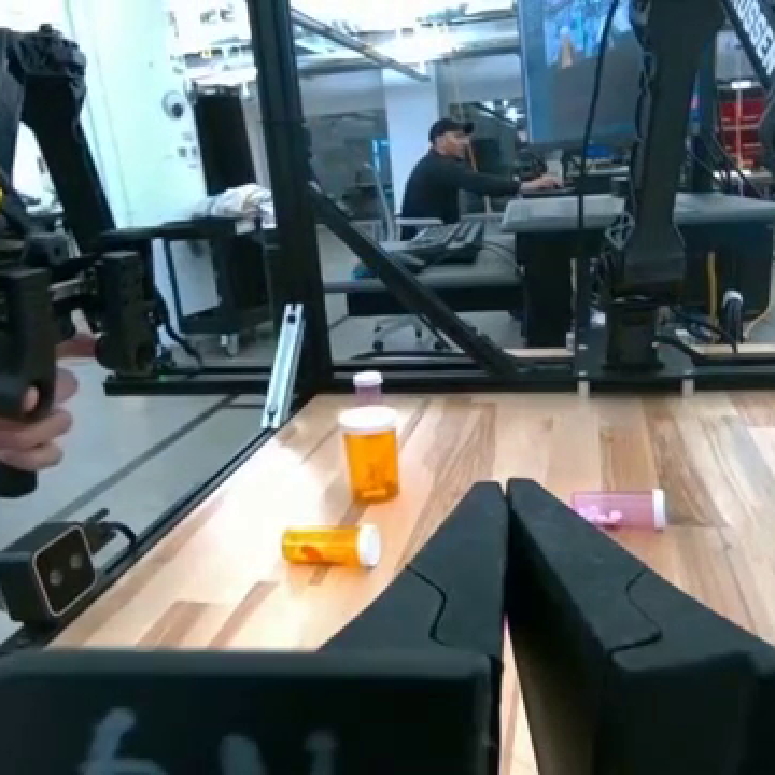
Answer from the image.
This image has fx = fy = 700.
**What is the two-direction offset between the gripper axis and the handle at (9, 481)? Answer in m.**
0.250 m to the left, 0.127 m down

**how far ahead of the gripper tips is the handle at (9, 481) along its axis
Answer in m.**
0.245 m

